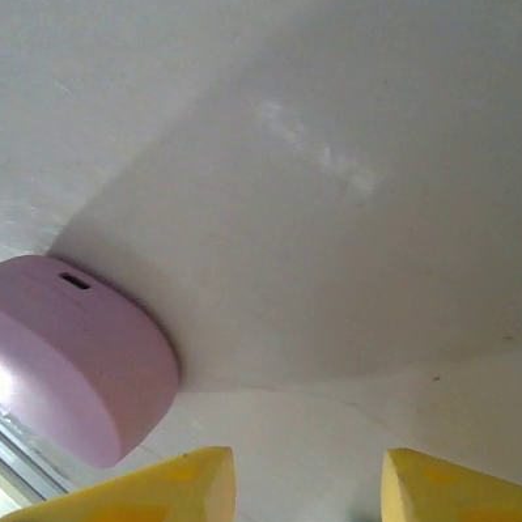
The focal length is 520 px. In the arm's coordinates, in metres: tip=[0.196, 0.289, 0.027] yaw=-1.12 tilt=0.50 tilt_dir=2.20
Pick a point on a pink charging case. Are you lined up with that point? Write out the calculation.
Pink charging case: at (84, 369)
Spot straight below the gripper: (343, 418)
Offset right in the picture ≈ -0.048 m
Offset up in the picture ≈ 0.010 m
Picture right, in the arm's axes = (cos(yaw), sin(yaw)) = (cos(-1.12), sin(-1.12)) = (0.436, -0.900)
Picture up, in the arm's axes = (-sin(yaw), cos(yaw)) = (0.900, 0.436)
Move = offset right * picture right + offset up * picture up = -0.048 * (0.436, -0.900) + 0.010 * (0.900, 0.436) = (-0.012, 0.048) m
New position = tip + move = (0.196, 0.289) + (-0.012, 0.048) = (0.184, 0.337) m
Length of the move = sqrt((-0.012)^2 + 0.048^2) = 0.049 m
Lined up (within 0.02 m)? 0.049 >= 0.02, so no
